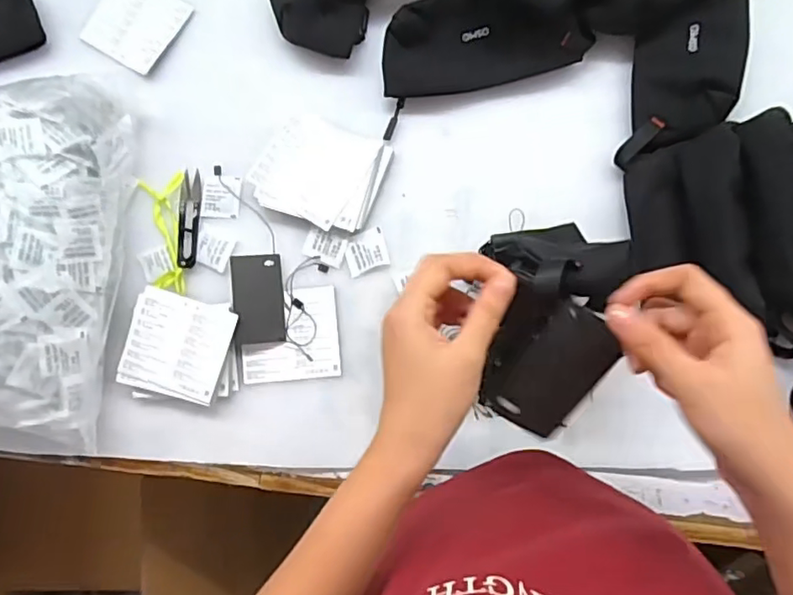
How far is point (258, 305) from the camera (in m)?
0.596
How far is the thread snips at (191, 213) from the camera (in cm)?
62.0
